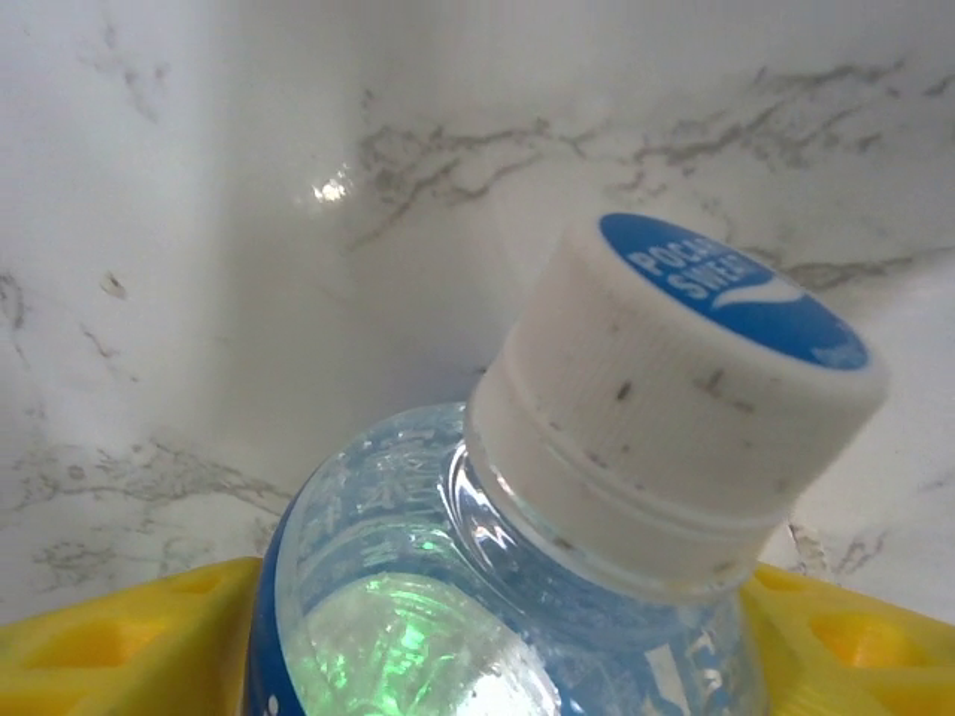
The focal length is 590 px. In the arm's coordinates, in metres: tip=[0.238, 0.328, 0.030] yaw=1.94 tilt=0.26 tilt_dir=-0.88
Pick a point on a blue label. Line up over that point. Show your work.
Blue label: pixel (270, 694)
Where the gripper would land: (507, 502)
Offset right in the image ≈ -0.018 m
Offset up in the image ≈ 0.010 m, ignoring height (the point only appears below the landing spot because of the viewpoint)
Image right, in the arm's axes = (cos(yaw), sin(yaw)) = (cos(1.94), sin(1.94)) = (-0.361, 0.933)
Image up, in the arm's axes = (-sin(yaw), cos(yaw)) = (-0.933, -0.361)
Move = offset right × image right + offset up × image up = -0.018 × (-0.361, 0.933) + 0.010 × (-0.933, -0.361) = (-0.003, -0.020) m
Goal = tip + move = (0.238, 0.328) + (-0.003, -0.020) = (0.235, 0.308) m
Length of the move = √((-0.003)² + (-0.020)²) = 0.02022 m
Lined up before the move (within 0.02 m)? 0.02022 ≥ 0.02, so no
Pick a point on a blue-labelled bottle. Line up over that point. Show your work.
Blue-labelled bottle: pixel (534, 548)
Where the gripper would land: (507, 502)
Offset right in the image ≈ 0.009 m
Offset up in the image ≈ 0.024 m, ignoring height (the point only appears below the landing spot because of the viewpoint)
Image right, in the arm's axes = (cos(yaw), sin(yaw)) = (cos(1.94), sin(1.94)) = (-0.361, 0.933)
Image up, in the arm's axes = (-sin(yaw), cos(yaw)) = (-0.933, -0.361)
Move = offset right × image right + offset up × image up = 0.009 × (-0.361, 0.933) + 0.024 × (-0.933, -0.361) = (-0.026, 0.000) m
Goal = tip + move = (0.238, 0.328) + (-0.026, 0.000) = (0.212, 0.328) m
Length of the move = √((-0.026)² + 0.000²) = 0.026 m
Lined up before the move (within 0.02 m)? 0.026 ≥ 0.02, so no
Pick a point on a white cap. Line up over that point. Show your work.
White cap: pixel (667, 391)
Where the gripper would land: (507, 502)
Offset right in the image ≈ 0.022 m
Offset up in the image ≈ 0.045 m
Image right, in the arm's axes = (cos(yaw), sin(yaw)) = (cos(1.94), sin(1.94)) = (-0.361, 0.933)
Image up, in the arm's axes = (-sin(yaw), cos(yaw)) = (-0.933, -0.361)
Move = offset right × image right + offset up × image up = 0.022 × (-0.361, 0.933) + 0.045 × (-0.933, -0.361) = (-0.050, 0.004) m
Goal = tip + move = (0.238, 0.328) + (-0.050, 0.004) = (0.188, 0.332) m
Length of the move = √((-0.050)² + 0.004²) = 0.050 m
Lined up before the move (within 0.02 m)? 0.050 ≥ 0.02, so no
